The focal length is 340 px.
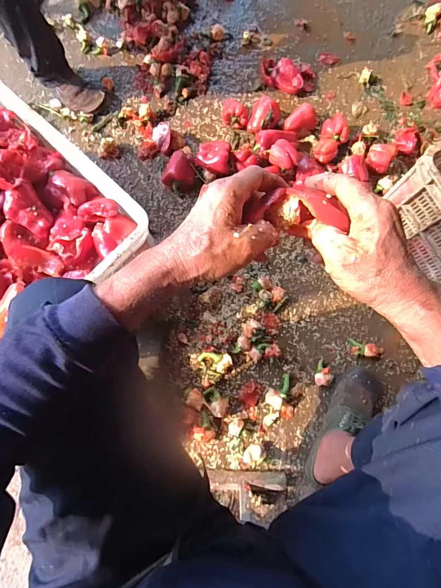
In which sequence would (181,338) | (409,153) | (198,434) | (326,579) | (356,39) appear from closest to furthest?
1. (326,579)
2. (198,434)
3. (181,338)
4. (409,153)
5. (356,39)

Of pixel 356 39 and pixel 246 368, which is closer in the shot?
pixel 246 368

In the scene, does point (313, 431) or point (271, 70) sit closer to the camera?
point (313, 431)

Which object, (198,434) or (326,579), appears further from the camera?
(198,434)

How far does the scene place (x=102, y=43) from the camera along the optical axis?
0.920m

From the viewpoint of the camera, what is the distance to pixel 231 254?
0.294m

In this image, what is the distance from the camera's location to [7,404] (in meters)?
0.252

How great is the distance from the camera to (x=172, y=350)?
2.590 feet

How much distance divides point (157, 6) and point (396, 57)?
0.681 meters

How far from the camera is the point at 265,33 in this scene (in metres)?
0.958

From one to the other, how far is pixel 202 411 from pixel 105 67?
934 millimetres

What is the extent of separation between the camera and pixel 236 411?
0.753m

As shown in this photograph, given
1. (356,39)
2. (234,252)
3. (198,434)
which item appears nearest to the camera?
(234,252)

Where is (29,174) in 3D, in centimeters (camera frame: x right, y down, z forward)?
(-34.1, -21.2, 60.2)

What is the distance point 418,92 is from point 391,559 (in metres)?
1.066

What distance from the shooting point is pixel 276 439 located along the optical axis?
2.431 ft

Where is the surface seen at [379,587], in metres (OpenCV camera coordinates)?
(0.160, 0.294, 0.342)

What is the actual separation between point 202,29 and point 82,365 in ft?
3.416

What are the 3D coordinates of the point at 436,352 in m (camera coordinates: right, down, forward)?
(0.180, 0.049, 0.284)

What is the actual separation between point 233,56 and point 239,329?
76.0 cm

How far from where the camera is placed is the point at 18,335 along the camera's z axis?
0.271m

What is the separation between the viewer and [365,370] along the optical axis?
2.494 feet

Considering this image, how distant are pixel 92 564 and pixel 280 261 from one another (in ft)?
2.199
